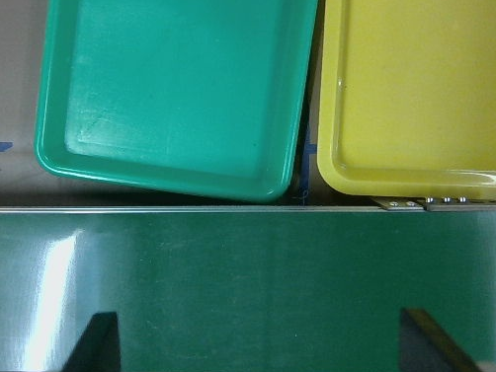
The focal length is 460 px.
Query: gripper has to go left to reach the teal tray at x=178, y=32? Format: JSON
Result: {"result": true}
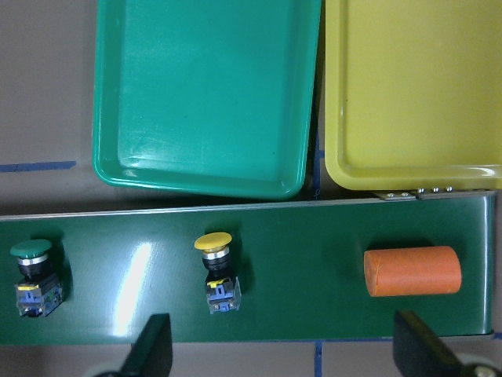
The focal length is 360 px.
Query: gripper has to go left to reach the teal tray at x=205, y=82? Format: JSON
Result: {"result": true}
